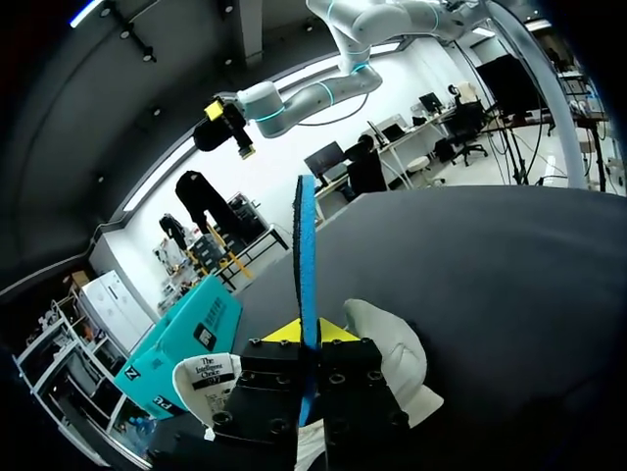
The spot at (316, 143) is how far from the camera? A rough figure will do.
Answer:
306 cm
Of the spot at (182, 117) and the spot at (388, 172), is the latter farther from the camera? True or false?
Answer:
true
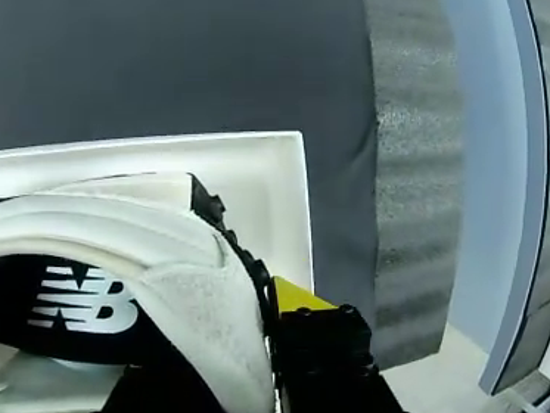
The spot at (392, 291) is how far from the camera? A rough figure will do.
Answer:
36 cm
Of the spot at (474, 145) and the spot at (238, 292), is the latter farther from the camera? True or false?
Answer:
false
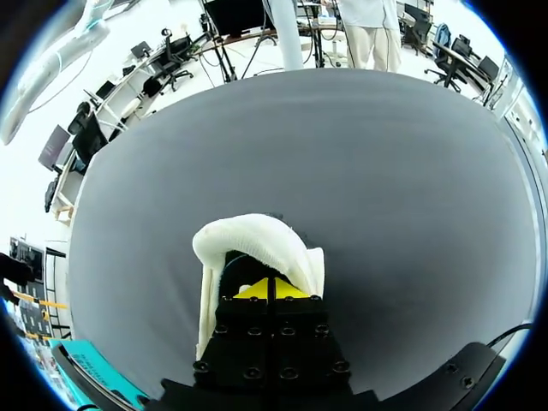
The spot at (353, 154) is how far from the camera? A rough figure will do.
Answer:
21 cm
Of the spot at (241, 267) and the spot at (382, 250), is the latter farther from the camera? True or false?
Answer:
true
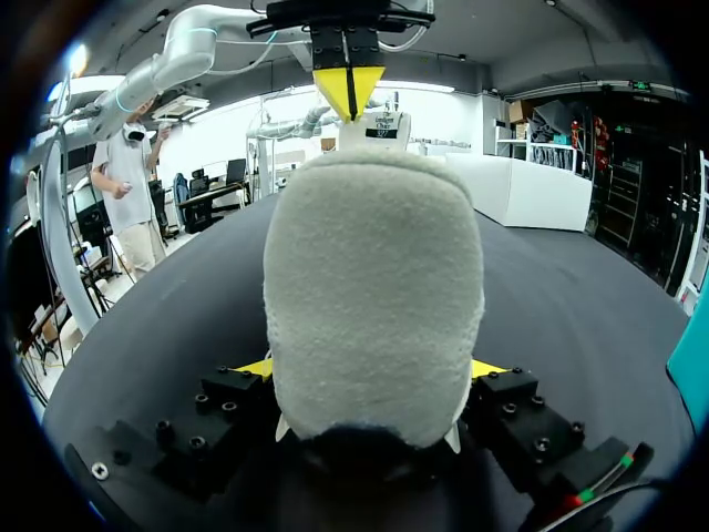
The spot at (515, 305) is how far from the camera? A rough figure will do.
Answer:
19 cm
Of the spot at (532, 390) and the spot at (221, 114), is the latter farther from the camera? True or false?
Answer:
true
